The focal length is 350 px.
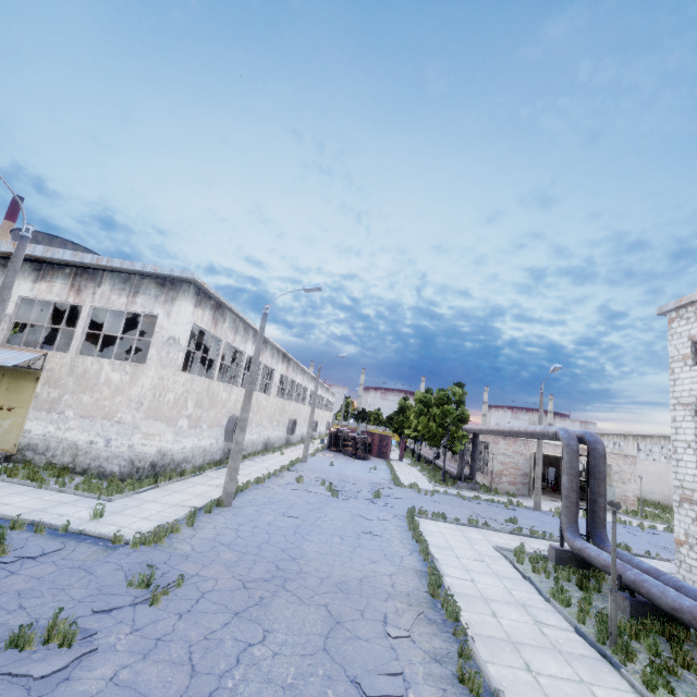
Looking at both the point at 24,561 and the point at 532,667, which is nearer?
the point at 532,667

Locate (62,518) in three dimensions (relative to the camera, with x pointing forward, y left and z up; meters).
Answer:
(10.80, 8.86, -5.28)

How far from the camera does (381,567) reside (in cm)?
1080

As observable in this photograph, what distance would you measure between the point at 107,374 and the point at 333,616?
1538 cm

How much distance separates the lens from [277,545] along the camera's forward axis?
37.2ft

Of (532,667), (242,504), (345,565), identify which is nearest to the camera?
(532,667)

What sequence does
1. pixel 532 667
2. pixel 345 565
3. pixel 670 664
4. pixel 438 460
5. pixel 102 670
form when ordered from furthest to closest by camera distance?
pixel 438 460 > pixel 345 565 > pixel 670 664 > pixel 532 667 > pixel 102 670

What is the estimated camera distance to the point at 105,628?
627cm

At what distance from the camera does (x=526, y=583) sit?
11.4 meters

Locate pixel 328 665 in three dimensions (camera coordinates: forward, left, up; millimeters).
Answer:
(6195, 358, -5644)

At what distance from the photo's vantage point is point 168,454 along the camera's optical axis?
17.6m

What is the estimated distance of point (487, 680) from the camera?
6379 mm

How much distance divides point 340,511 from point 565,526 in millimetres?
9408

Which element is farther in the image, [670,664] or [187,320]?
[187,320]

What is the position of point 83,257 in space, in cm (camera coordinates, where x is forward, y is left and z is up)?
(1767, 1345, 461)

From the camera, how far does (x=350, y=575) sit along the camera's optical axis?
9.94 metres

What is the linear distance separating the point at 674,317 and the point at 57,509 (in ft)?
82.0

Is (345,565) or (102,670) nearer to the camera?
(102,670)

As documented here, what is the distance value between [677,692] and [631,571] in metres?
3.63

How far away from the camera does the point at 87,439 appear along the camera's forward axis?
16.3 meters

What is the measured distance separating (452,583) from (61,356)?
65.0 feet

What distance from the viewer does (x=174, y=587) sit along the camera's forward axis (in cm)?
795

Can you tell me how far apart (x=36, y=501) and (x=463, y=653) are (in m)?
13.9
